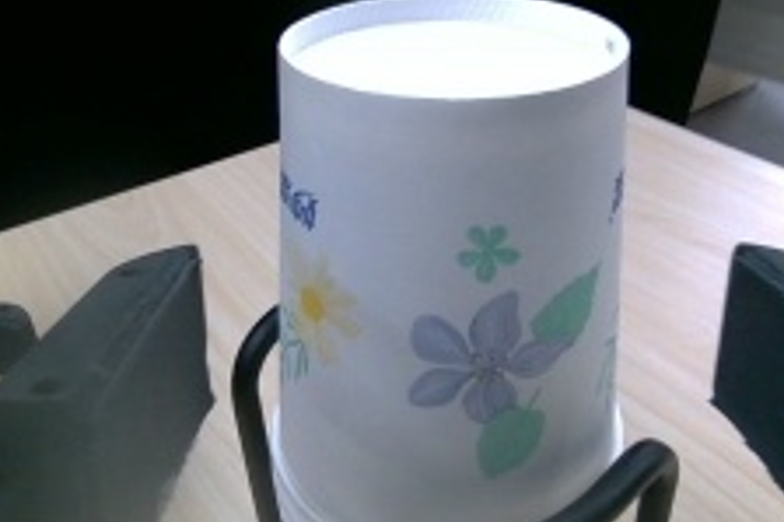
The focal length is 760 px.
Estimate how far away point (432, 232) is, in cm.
10.4
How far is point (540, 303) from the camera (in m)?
0.111
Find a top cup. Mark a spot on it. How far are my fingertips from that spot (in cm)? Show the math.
Where the fingertips would meet: at (457, 288), depth ~ 11.2 cm
Top cup: at (453, 92), depth ~ 9.7 cm
Forward = object depth - fingertip depth = 9.7 - 11.2 = -1.5 cm
Right of the fingertips ~ -0.2 cm
Down from the fingertips ~ -2.6 cm
Straight-line distance = sqrt(forward**2 + right**2 + down**2) = sqrt((-1.5)**2 + (-0.2)**2 + (-2.6)**2) = 3.0 cm
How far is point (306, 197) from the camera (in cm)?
11.4
